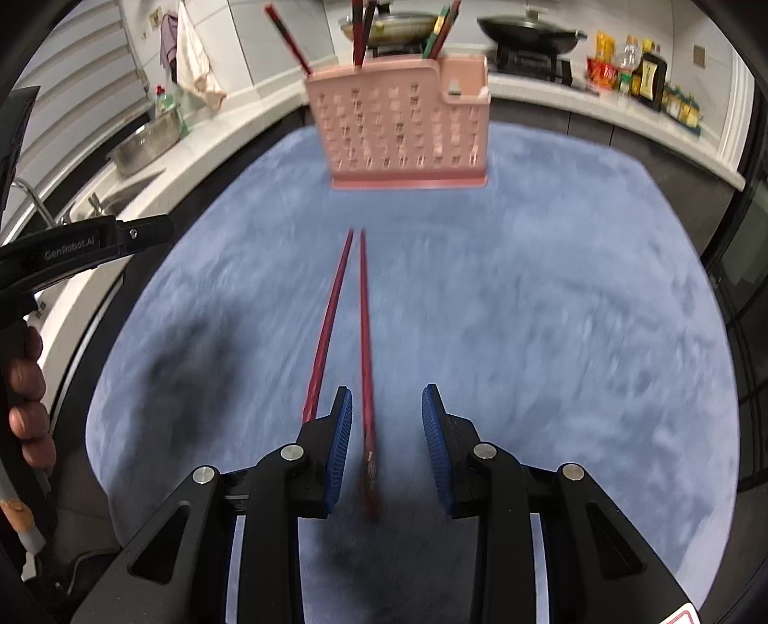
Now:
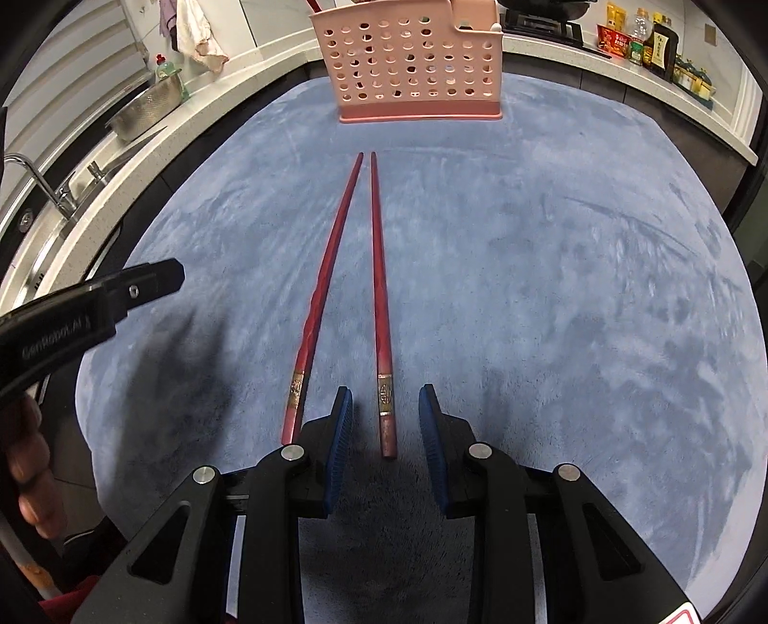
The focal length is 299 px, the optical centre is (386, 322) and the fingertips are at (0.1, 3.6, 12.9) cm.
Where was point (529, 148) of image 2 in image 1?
[510, 220]
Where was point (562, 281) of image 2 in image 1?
[527, 368]
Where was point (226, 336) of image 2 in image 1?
[234, 408]
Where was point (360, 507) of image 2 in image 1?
[351, 554]
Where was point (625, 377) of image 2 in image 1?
[577, 451]
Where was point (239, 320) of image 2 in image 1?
[245, 394]
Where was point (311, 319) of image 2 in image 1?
[309, 402]
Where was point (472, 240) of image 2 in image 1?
[448, 330]
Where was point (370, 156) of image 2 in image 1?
[359, 236]
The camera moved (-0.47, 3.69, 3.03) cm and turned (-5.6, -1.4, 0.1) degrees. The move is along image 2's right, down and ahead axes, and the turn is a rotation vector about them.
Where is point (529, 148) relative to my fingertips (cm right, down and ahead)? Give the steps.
Same point in image 1: (510, 220)
Lens distortion: too large to triangulate
Depth ~ 21.7 cm
Right of the camera ~ 13.2 cm
Down from the camera ~ -16.1 cm
From the fingertips = (right, down, depth) - fingertips = (13.2, -16.1, 21.7) - (0.1, 3.6, 12.9) = (13.1, -19.7, 8.8) cm
Between the fingers? no
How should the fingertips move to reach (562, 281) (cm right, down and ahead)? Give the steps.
Same point in image 1: (527, 368)
Lens distortion: too large to triangulate
Depth ~ 15.2 cm
Right of the camera ~ 10.4 cm
Down from the camera ~ -2.4 cm
From the fingertips = (right, down, depth) - fingertips = (10.4, -2.4, 15.2) - (0.1, 3.6, 12.9) = (10.3, -6.0, 2.3) cm
Between the fingers? no
